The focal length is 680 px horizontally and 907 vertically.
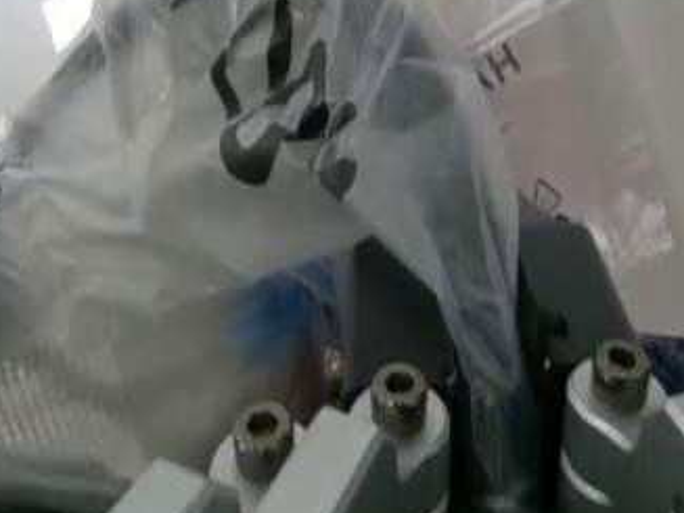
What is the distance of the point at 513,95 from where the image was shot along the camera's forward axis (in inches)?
13.86

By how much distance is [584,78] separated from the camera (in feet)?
1.145

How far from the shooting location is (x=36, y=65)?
481 mm

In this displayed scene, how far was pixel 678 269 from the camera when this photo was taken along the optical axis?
0.449m
